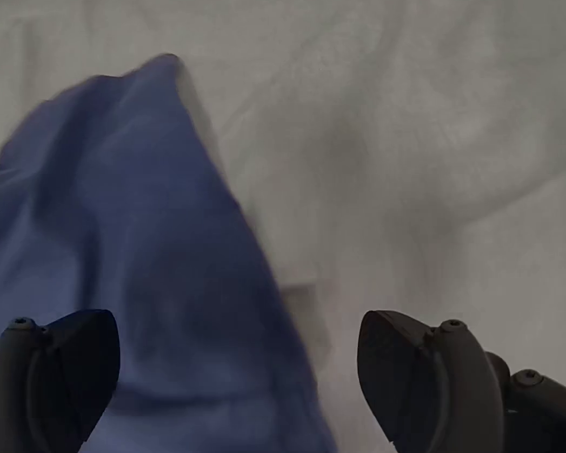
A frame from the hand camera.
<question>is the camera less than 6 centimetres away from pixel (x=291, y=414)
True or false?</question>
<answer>false</answer>
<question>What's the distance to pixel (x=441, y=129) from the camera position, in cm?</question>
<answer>14.4 centimetres</answer>
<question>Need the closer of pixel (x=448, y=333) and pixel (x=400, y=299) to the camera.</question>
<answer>pixel (x=448, y=333)</answer>
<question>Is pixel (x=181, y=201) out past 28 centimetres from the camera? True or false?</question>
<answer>false</answer>
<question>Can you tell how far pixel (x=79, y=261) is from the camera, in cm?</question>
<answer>12.4 centimetres</answer>
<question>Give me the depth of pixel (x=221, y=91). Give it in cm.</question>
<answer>15.7 centimetres</answer>
